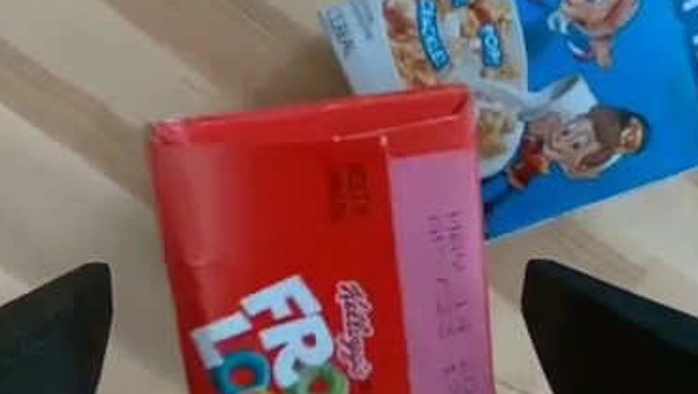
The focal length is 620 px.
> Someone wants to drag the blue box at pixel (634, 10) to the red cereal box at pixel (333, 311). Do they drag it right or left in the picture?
Left.
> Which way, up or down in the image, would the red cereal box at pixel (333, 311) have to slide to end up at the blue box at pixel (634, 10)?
Up.
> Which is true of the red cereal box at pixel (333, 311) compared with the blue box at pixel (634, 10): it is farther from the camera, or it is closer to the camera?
Closer.
